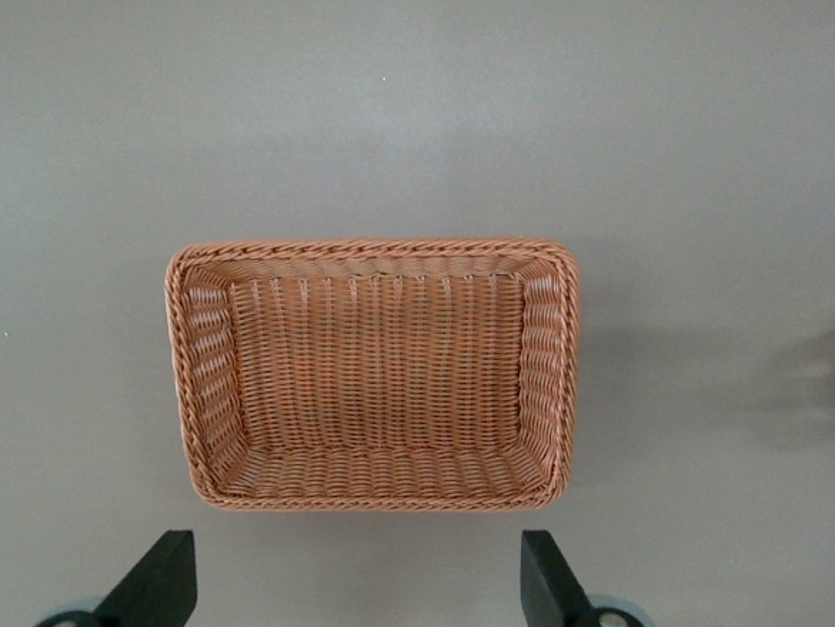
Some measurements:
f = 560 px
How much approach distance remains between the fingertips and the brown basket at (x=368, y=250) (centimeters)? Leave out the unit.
29.3

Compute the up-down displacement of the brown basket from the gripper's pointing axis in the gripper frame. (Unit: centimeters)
up 10.4

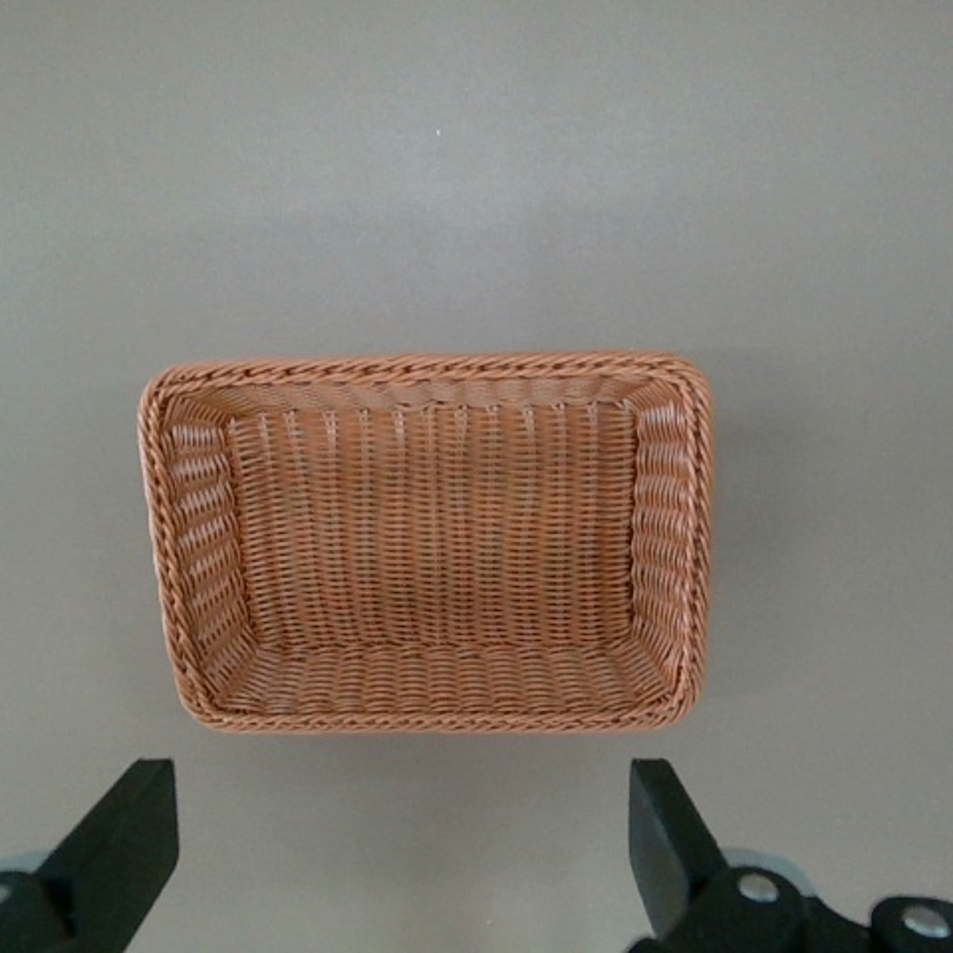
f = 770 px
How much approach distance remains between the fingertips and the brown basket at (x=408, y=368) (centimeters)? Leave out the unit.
29.5

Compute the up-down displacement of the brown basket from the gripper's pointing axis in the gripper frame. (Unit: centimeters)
up 10.5

